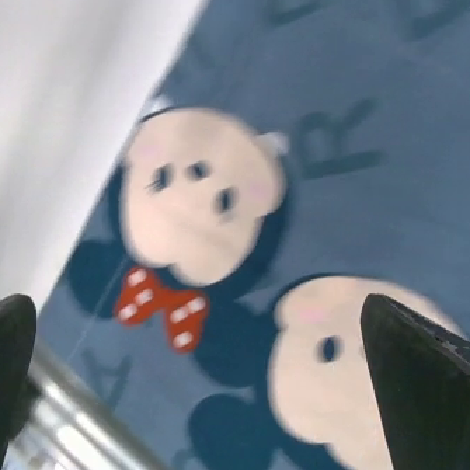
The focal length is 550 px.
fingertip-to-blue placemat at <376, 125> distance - 10.0 in
